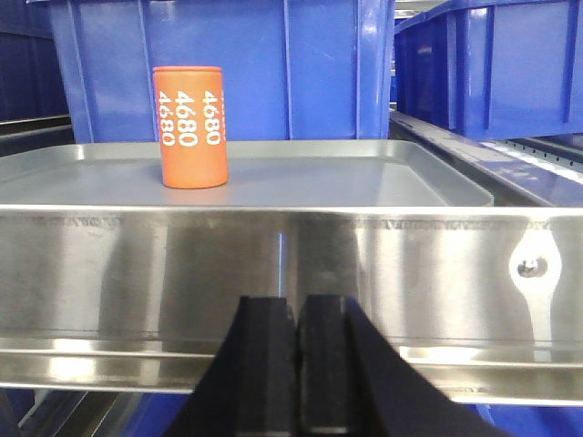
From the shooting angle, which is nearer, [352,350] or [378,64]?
[352,350]

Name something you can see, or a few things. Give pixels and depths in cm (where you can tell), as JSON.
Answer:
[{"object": "steel shelf", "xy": [364, 264], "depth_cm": 20.4}, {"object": "orange capacitor", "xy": [189, 126], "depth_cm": 29.7}, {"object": "shallow silver tray", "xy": [383, 182]}]

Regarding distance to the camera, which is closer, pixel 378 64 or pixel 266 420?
pixel 266 420

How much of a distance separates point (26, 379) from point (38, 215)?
0.089 meters

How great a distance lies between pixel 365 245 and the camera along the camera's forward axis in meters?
0.200

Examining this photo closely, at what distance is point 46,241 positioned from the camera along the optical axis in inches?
8.16

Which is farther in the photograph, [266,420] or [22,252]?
[22,252]

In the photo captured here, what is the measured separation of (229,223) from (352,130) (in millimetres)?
281

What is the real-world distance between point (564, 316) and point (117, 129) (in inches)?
16.75

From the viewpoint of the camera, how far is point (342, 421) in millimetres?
74

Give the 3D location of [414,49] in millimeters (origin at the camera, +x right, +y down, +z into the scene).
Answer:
(188, -236, 694)

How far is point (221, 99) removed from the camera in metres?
0.312

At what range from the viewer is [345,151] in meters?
0.437

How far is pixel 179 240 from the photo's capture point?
202mm

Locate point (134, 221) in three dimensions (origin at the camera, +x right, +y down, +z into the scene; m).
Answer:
(-0.069, 0.008, 0.199)

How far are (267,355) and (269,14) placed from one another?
392 mm

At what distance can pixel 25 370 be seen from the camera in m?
0.225

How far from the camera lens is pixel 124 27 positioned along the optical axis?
43.6 centimetres
